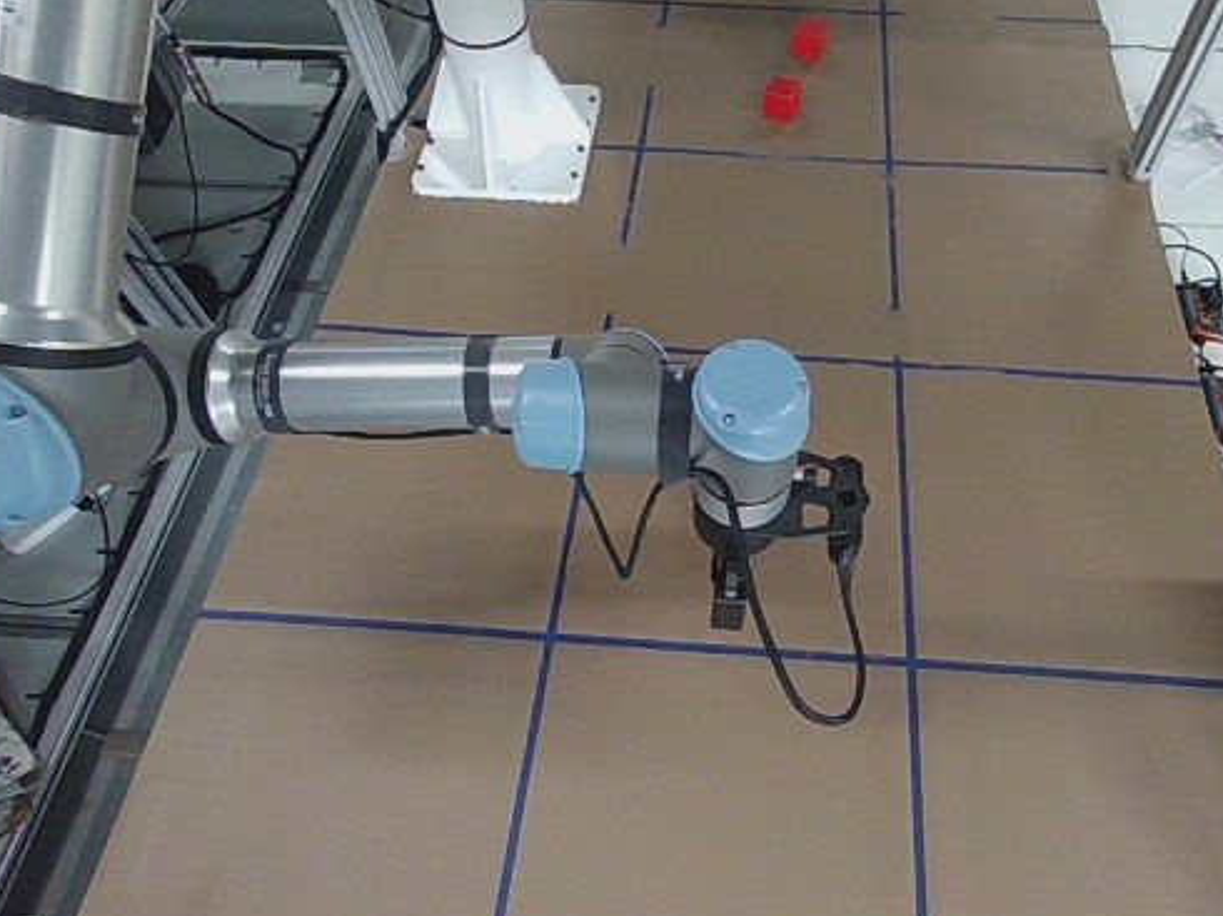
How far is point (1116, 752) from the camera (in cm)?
95.5
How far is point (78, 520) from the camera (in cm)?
188.2
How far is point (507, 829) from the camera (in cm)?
91.3
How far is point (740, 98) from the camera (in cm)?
155.9
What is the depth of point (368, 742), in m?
0.961
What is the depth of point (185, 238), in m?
2.291
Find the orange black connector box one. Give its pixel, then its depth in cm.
(1201, 300), 138.5 cm
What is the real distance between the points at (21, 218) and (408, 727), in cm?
62.4
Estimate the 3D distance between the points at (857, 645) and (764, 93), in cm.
92.8
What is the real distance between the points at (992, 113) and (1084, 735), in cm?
99.9
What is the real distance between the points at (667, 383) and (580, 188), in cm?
88.9
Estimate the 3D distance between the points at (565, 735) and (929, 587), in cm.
43.3
